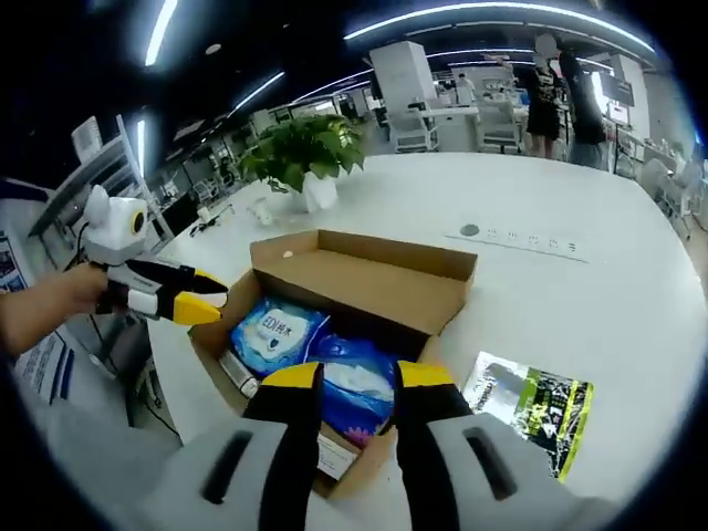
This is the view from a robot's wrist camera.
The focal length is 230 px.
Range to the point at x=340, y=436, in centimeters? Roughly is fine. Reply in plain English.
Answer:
Looking through the camera, the point at x=340, y=436 is about 19 centimeters away.
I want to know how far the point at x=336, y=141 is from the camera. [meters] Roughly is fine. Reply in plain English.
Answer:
The depth of the point at x=336, y=141 is 0.52 meters.
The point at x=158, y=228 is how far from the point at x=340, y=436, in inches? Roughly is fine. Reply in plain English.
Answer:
From the point at x=340, y=436 to the point at x=158, y=228 it is 94 inches.
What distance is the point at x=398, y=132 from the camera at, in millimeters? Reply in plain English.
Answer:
Along the camera's viewing axis, the point at x=398, y=132 is 2566 millimeters out.
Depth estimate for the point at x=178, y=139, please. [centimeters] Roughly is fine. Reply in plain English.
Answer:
The point at x=178, y=139 appears at a camera distance of 437 centimeters.
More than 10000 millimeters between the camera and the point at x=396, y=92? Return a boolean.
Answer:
false
